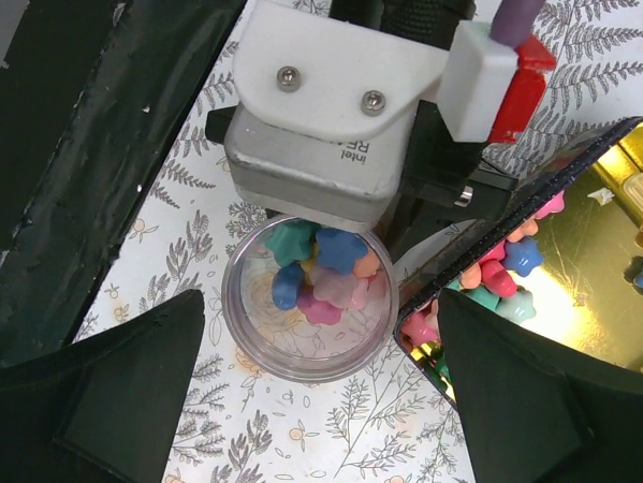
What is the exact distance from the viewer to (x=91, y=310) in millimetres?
293

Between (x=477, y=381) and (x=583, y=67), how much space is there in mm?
224

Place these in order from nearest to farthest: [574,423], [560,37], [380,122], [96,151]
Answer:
[574,423], [380,122], [560,37], [96,151]

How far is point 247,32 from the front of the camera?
0.099 meters

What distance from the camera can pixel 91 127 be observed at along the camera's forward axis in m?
0.276

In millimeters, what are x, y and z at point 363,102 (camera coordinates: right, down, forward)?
(9, -31, 94)

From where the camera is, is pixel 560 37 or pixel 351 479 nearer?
pixel 560 37

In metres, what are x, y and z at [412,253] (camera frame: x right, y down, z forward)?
(0.058, 0.008, 0.269)

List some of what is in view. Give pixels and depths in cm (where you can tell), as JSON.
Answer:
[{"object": "gold tray", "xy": [587, 305], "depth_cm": 25.8}, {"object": "clear jar", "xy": [308, 305]}]

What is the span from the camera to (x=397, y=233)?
8.74 inches

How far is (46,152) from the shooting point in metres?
0.280

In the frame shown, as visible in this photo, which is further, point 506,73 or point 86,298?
point 86,298

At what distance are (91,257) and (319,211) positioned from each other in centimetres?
24.1

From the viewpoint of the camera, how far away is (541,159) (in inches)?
10.01

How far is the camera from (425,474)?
0.940ft

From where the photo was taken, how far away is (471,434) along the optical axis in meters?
0.115

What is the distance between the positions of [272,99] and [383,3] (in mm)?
86

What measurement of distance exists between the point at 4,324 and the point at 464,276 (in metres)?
0.319
